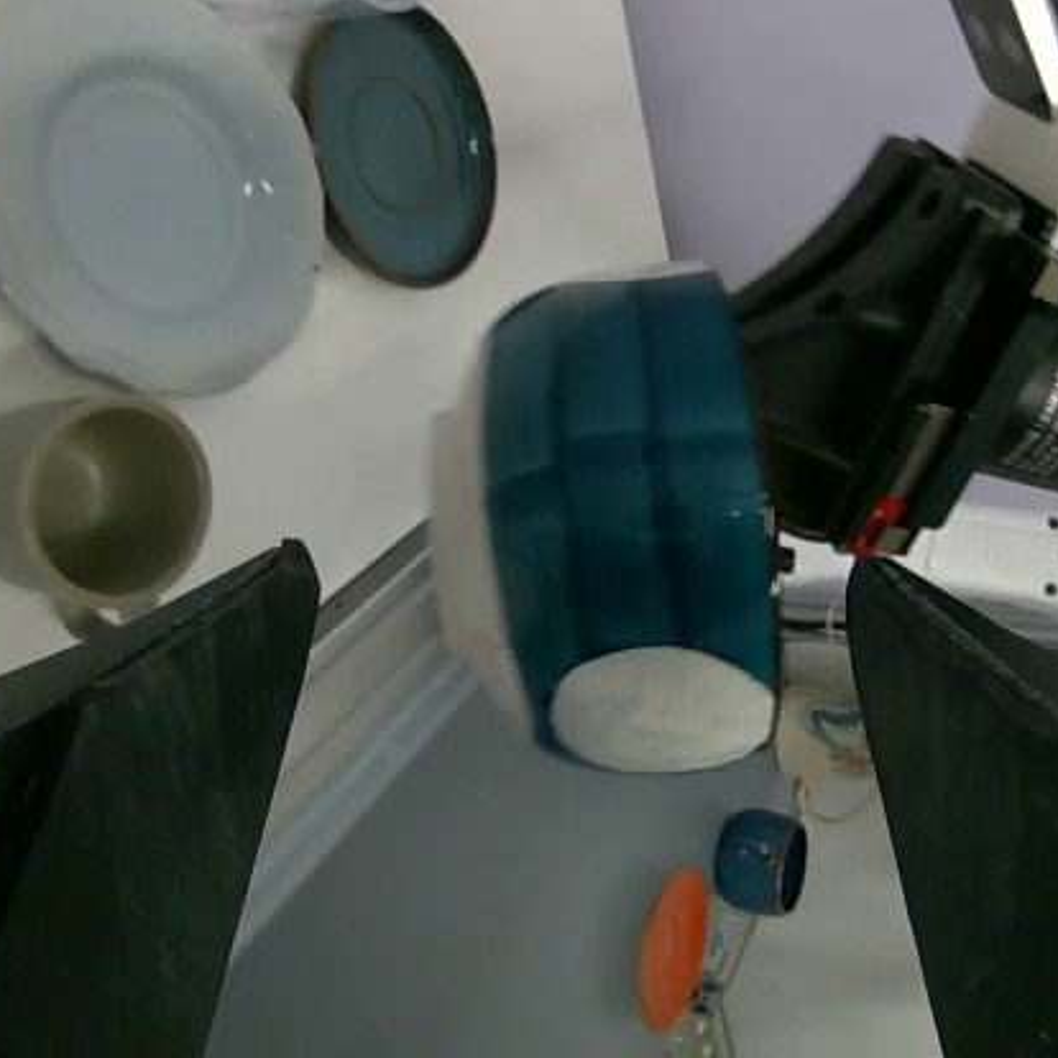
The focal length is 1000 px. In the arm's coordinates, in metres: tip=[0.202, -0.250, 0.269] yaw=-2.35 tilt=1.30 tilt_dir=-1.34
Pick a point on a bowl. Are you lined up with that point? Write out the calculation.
Bowl: pixel (609, 522)
Going straight down, the gripper lands: left of the picture
Offset right in the picture ≈ 0.025 m
Offset up in the picture ≈ 0.007 m
Picture right, in the arm's axes = (cos(yaw), sin(yaw)) = (cos(-2.35), sin(-2.35)) = (-0.703, -0.711)
Picture up, in the arm's axes = (-sin(yaw), cos(yaw)) = (0.711, -0.703)
Move = offset right × picture right + offset up × picture up = 0.025 × (-0.703, -0.711) + 0.007 × (0.711, -0.703) = (-0.013, -0.023) m
Target = tip + move = (0.202, -0.250) + (-0.013, -0.023) = (0.189, -0.273) m
Length of the move = √((-0.013)² + (-0.023)²) = 0.026 m
Lined up (within 0.02 m)? 0.026 ≥ 0.02, so no
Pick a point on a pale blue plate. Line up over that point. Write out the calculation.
Pale blue plate: pixel (136, 180)
Going straight down, the gripper lands: left of the picture
Offset right in the picture ≈ 0.102 m
Offset up in the picture ≈ 0.129 m
Picture right, in the arm's axes = (cos(yaw), sin(yaw)) = (cos(-2.35), sin(-2.35)) = (-0.703, -0.711)
Picture up, in the arm's axes = (-sin(yaw), cos(yaw)) = (0.711, -0.703)
Move = offset right × picture right + offset up × picture up = 0.102 × (-0.703, -0.711) + 0.129 × (0.711, -0.703) = (0.020, -0.163) m
Target = tip + move = (0.202, -0.250) + (0.020, -0.163) = (0.222, -0.413) m
Length of the move = √(0.020² + (-0.163)²) = 0.164 m
Lined up already (within 0.02 m)? 0.164 ≥ 0.02, so no
